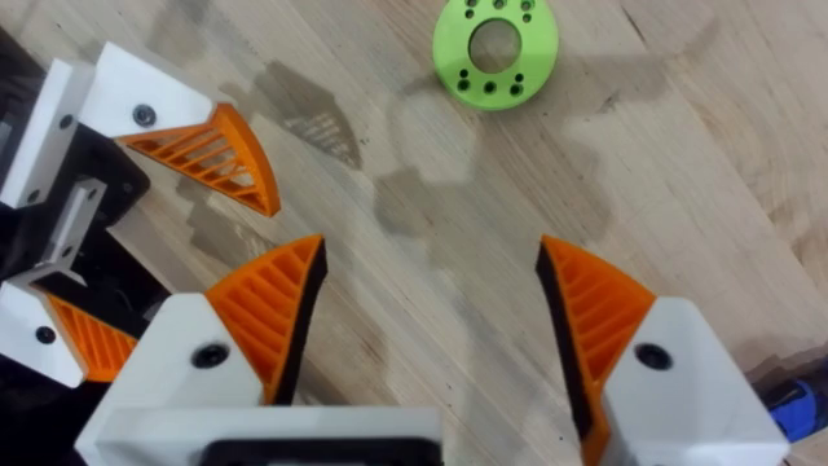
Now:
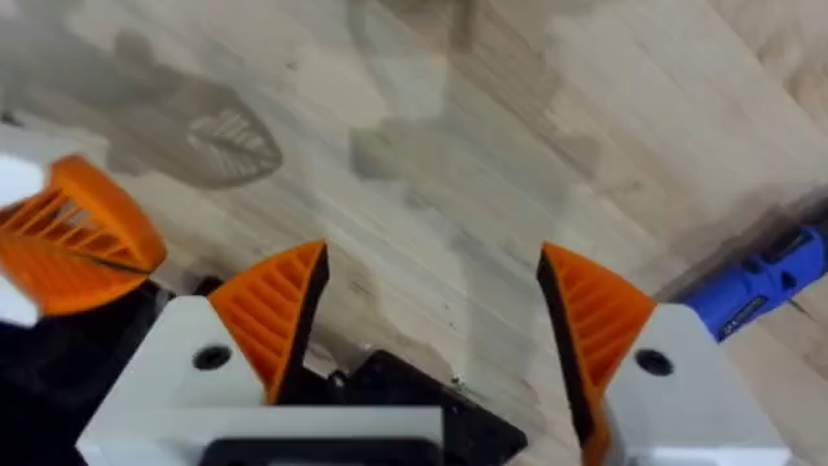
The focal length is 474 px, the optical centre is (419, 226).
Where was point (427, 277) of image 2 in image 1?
[437, 354]
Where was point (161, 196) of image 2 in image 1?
[215, 225]
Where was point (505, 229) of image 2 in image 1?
[520, 323]
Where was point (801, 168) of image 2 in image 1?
[800, 325]
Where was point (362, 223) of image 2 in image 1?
[390, 289]
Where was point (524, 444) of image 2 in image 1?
out of view
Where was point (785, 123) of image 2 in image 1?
[789, 281]
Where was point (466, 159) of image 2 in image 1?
[498, 252]
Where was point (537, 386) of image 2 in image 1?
out of view
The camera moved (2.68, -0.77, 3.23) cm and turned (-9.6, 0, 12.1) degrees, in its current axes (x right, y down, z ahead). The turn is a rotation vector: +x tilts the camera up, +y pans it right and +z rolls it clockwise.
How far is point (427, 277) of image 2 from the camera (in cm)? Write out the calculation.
In image 1: (437, 354)
Lens distortion: small
With the camera's turn undone = (437, 354) rotated by (9.6, 0, -12.1) degrees = (454, 266)
Parallax in x = 454 - 427 = 27 px
Pixels from centre = 454 - 419 = 35 px
Depth = (focal length · move right - pixels from centre · move ahead) / parallax = (474 · 2.68 - 35 · 3.23) / 27 = (1270.32 - 113.05) / 27 = 1157.27 / 27 = 42.9 cm
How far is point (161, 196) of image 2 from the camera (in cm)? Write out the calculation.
In image 1: (215, 225)
Lens distortion: small
With the camera's turn undone = (215, 225) rotated by (9.6, 0, -12.1) degrees = (210, 189)
Parallax in x = 210 - 161 = 49 px
Pixels from centre = 210 - 419 = -209 px
Depth = (focal length · move right - pixels from centre · move ahead) / parallax = (474 · 2.68 - (-209) · 3.23) / 49 = (1270.32 - (-675.07)) / 49 = 1945.39 / 49 = 39.7 cm
